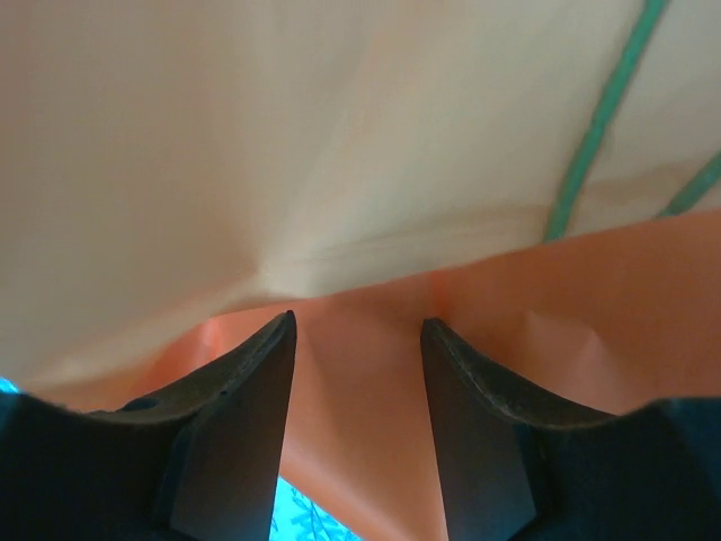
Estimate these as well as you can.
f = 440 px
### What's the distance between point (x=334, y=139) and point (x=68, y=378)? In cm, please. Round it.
17

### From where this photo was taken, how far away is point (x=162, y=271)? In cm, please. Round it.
18

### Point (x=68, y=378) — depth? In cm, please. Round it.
21

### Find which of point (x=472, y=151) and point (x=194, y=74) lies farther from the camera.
point (x=194, y=74)

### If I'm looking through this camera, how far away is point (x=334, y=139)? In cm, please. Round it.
15

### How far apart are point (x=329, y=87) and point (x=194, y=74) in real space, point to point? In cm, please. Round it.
5

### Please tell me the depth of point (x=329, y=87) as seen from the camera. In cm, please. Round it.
14

